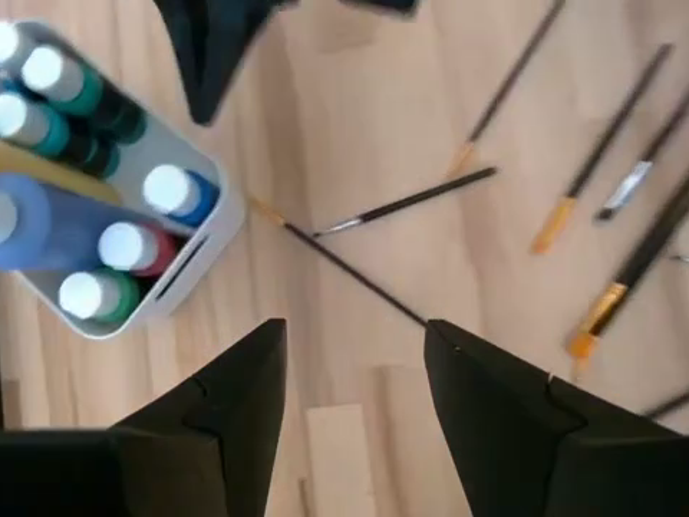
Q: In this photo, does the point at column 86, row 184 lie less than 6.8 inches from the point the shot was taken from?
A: No
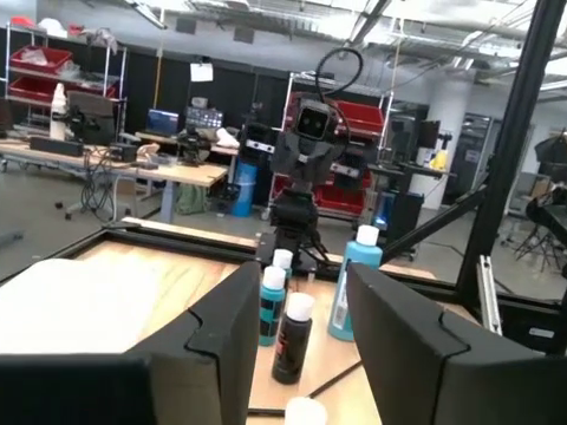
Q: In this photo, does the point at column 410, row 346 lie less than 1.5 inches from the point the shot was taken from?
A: No
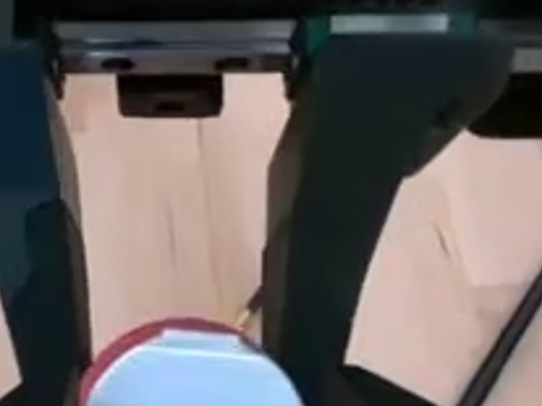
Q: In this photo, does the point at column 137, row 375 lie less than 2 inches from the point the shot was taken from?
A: No
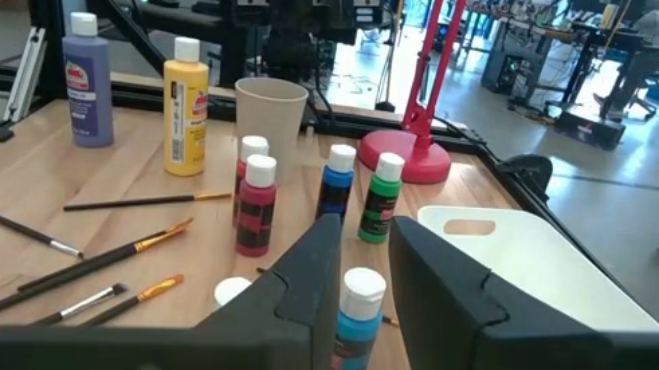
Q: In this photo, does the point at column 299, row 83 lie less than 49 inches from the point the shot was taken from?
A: Yes
